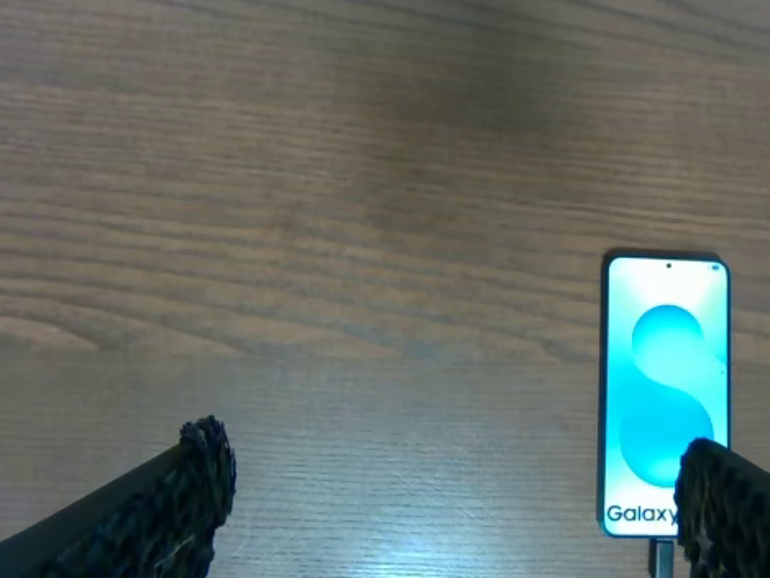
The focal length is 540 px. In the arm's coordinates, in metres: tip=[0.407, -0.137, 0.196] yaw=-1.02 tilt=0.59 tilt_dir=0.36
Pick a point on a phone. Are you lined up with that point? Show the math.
Phone: pixel (665, 288)
Going straight down, the gripper lands at: (407, 387)
Offset right in the image ≈ 0.146 m
Offset up in the image ≈ 0.057 m
Image right, in the arm's axes = (cos(yaw), sin(yaw)) = (cos(-1.02), sin(-1.02)) = (0.523, -0.852)
Image up, in the arm's axes = (-sin(yaw), cos(yaw)) = (0.852, 0.523)
Move = offset right × image right + offset up × image up = 0.146 × (0.523, -0.852) + 0.057 × (0.852, 0.523) = (0.125, -0.095) m
Goal = tip + move = (0.407, -0.137) + (0.125, -0.095) = (0.532, -0.232) m
Length of the move = √(0.125² + (-0.095)²) = 0.157 m
Lined up (within 0.02 m)? 0.157 ≥ 0.02, so no
